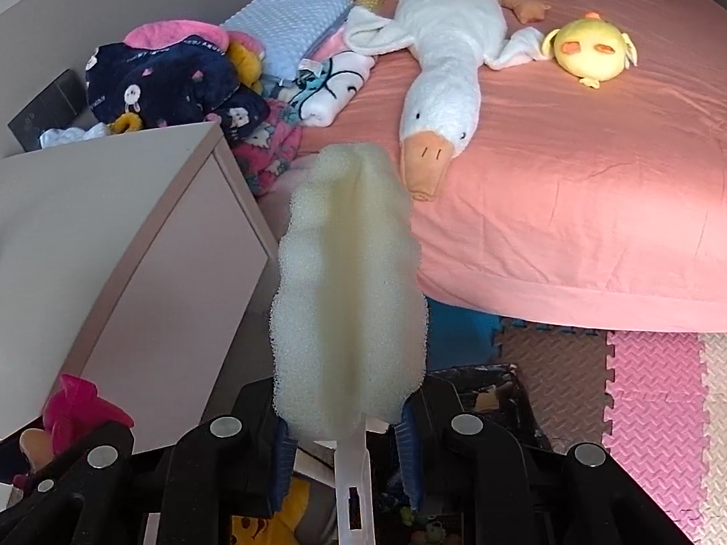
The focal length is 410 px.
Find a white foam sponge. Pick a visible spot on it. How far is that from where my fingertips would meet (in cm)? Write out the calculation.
Where the fingertips would meet: pixel (350, 359), depth ~ 12.9 cm
White foam sponge: pixel (347, 284), depth ~ 9.4 cm
Forward = object depth - fingertip depth = 9.4 - 12.9 = -3.5 cm
Right of the fingertips ~ -0.1 cm
Down from the fingertips ~ -2.8 cm
Total distance = sqrt(forward**2 + right**2 + down**2) = sqrt((-3.5)**2 + (-0.1)**2 + (-2.8)**2) = 4.5 cm
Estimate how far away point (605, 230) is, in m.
0.62
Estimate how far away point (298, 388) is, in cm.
8.5
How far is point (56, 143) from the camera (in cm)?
56.0
